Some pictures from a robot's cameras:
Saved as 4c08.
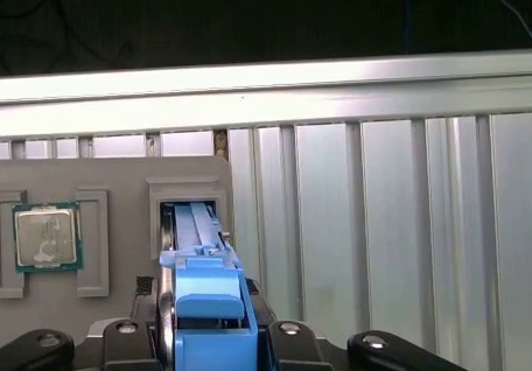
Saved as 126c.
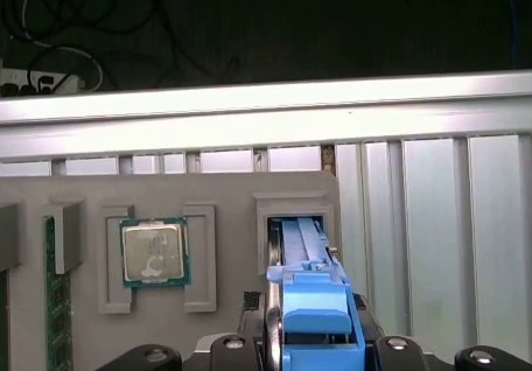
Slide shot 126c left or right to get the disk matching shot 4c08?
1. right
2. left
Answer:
2
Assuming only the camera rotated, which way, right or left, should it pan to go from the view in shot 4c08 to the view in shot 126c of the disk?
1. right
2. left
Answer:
2
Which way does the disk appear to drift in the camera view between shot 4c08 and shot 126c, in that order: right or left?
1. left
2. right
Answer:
2
